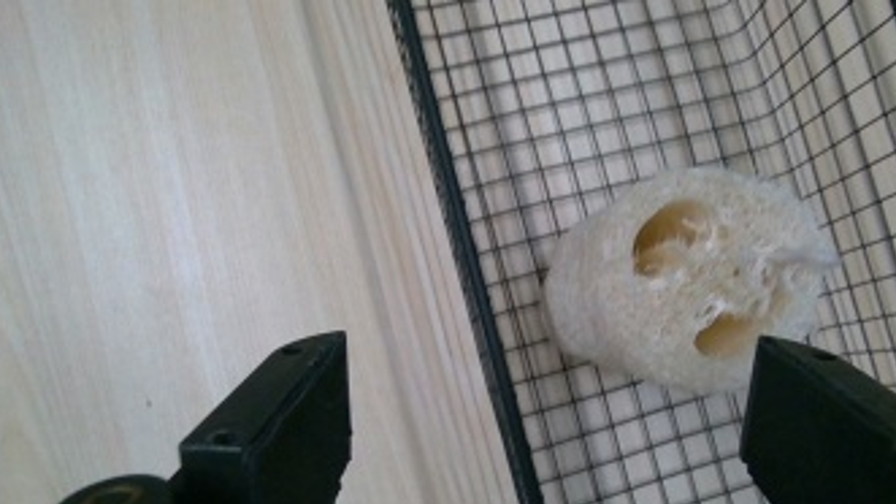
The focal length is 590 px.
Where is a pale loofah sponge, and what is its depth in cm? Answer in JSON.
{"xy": [686, 272], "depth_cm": 15.7}
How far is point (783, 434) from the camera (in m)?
0.088
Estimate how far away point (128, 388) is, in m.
0.216
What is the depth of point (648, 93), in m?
0.245
